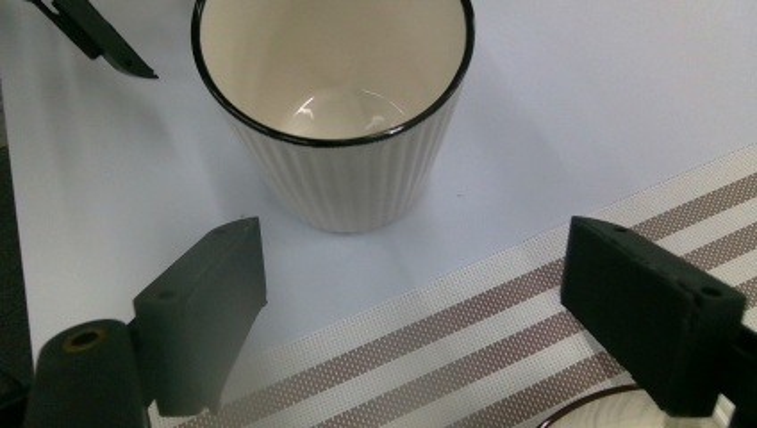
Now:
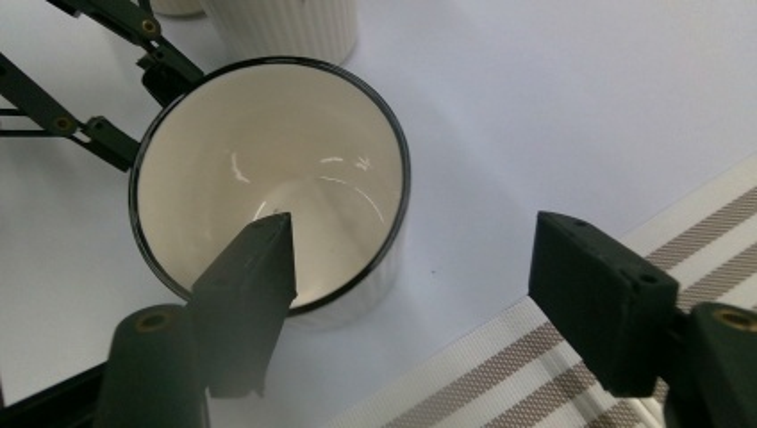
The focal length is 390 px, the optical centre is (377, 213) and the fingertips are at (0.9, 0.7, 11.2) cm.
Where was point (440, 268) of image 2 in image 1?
[467, 193]
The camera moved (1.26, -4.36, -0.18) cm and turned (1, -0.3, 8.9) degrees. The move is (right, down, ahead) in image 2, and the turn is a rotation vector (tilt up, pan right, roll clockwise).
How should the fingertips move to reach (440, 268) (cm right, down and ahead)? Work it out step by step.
Match in image 1: (467, 193)
Lens distortion: small
With the camera's turn undone = (467, 193) rotated by (-1, 0.3, -8.9) degrees = (465, 186)
Disparity in y = 186 − 268 = -82 px
Pixels from centre = 186 − 213 = -27 px
Depth = (focal length × move down − pixels from centre × move ahead) / disparity = (390 × (-4.36) − (-27) × (-0.18)) / (-82) = (-1700.4 − 4.86) / (-82) = -1705.26 / (-82) = 20.8 cm
Right of the camera = (x − centre x) × depth / focal length = (440 − 377) × 20.8 / 390 = 3.4 cm
Down from the camera = (y − centre y) × depth / focal length = (268 − 213) × 20.8 / 390 = 2.9 cm
From the fingertips = (right, down, depth) − fingertips = (3.4, 2.9, 20.8) − (0.9, 0.7, 11.2) = (2.5, 2.2, 9.6) cm
Would closing now pinch that exact spot? no
